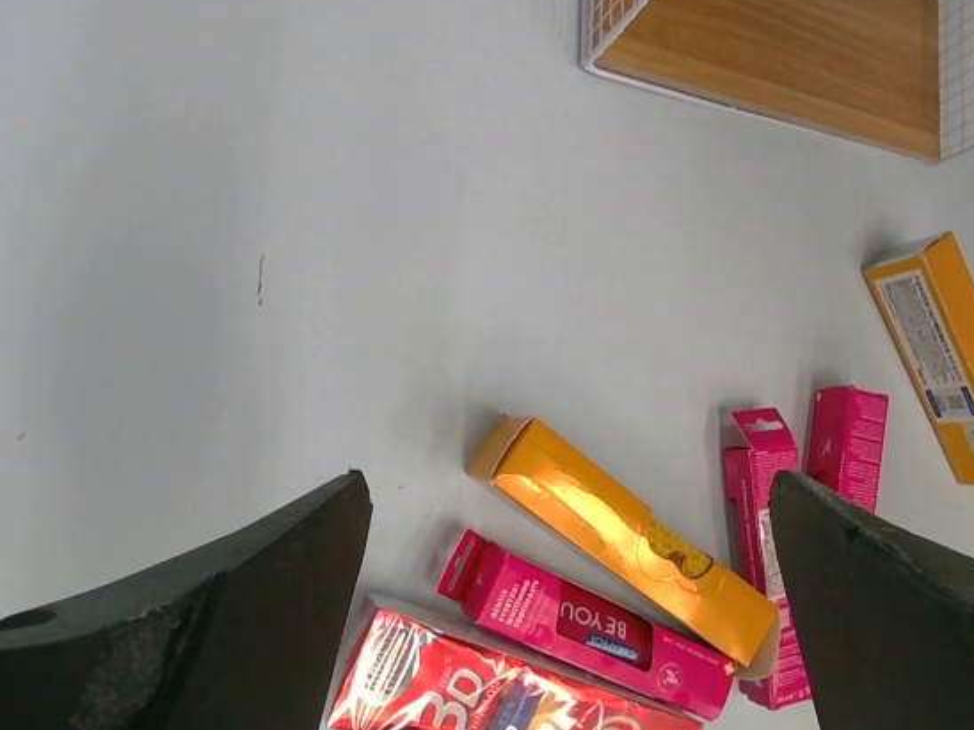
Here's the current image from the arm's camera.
Must the orange carton @ 921,285 go left or right to be in the horizontal centre of the picture?
Answer: Left
Compared with the orange carton @ 921,285, is the pink carton @ 507,595 further right or left in the photo?
Answer: Left
Is the pink carton @ 507,595 more than 6 centimetres wide from edge to edge? Reply YES or NO.
Answer: NO
